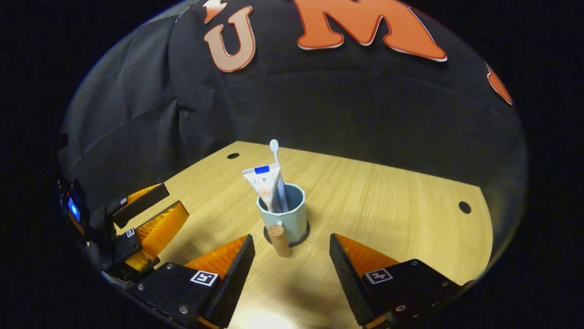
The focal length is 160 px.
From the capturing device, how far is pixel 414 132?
1.044 ft

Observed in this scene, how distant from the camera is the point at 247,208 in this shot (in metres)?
0.37

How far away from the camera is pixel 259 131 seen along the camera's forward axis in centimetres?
61.5

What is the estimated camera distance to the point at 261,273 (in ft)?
0.69

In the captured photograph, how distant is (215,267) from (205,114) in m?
0.82

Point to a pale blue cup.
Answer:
[292,211]

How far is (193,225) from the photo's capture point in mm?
322

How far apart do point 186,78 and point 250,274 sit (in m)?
0.93

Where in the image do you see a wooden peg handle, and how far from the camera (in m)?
[280, 239], 0.190 m

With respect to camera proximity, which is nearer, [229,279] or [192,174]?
[229,279]

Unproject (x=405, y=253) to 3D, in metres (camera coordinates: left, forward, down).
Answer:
(-0.212, 0.192, 0.183)

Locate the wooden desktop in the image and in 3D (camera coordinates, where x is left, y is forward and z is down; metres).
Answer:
(391,205), at (-0.237, 0.311, 0.107)

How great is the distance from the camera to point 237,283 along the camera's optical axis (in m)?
0.08

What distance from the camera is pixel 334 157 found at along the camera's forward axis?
21.27 inches

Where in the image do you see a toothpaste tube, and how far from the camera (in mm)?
[263, 183], 193 mm

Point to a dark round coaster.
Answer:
(308, 231)

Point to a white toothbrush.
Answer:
(274, 147)

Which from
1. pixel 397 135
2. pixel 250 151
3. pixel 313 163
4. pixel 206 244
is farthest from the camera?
pixel 250 151

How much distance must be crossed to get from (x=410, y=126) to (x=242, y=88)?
550 millimetres

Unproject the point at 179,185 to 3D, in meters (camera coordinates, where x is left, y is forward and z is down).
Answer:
(0.438, 0.505, 0.088)

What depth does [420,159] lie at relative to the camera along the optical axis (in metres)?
0.35

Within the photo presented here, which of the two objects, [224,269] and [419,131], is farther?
[419,131]

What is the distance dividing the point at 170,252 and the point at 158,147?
561mm
